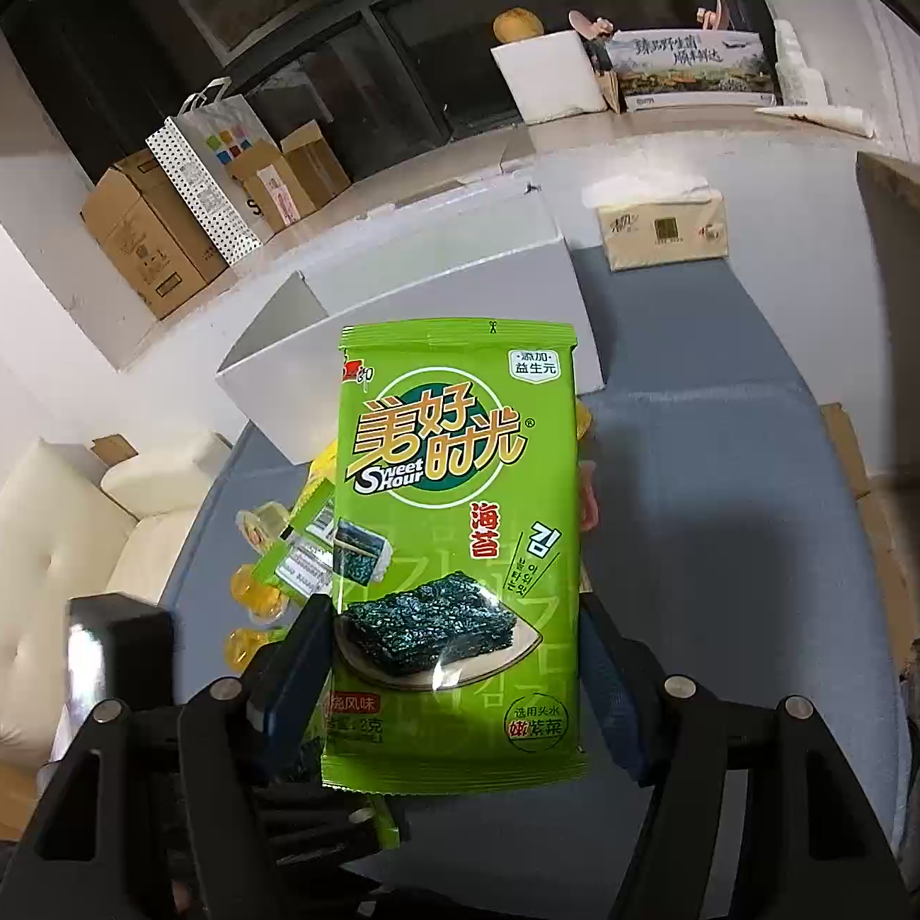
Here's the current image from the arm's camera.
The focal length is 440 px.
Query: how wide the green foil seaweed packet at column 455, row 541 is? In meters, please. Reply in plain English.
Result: Approximately 0.063 m.
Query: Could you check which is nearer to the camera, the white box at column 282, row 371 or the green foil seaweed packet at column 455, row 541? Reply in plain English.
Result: The green foil seaweed packet is closer.
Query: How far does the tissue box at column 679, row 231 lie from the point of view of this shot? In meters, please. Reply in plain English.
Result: It's about 0.329 m away.
